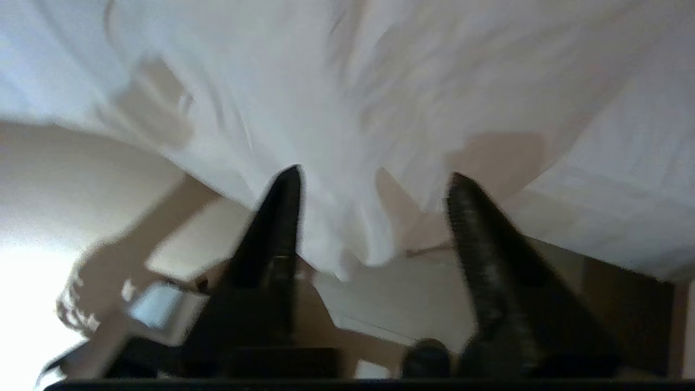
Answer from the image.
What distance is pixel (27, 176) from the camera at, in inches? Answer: 42.2 inches
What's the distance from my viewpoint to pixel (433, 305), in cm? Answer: 86.3 centimeters
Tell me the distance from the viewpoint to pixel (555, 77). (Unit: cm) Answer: 29.6 centimeters
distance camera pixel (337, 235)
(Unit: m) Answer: 0.394 meters
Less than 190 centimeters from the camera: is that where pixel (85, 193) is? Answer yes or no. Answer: yes
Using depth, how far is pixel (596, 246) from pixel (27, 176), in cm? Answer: 146.9 centimeters
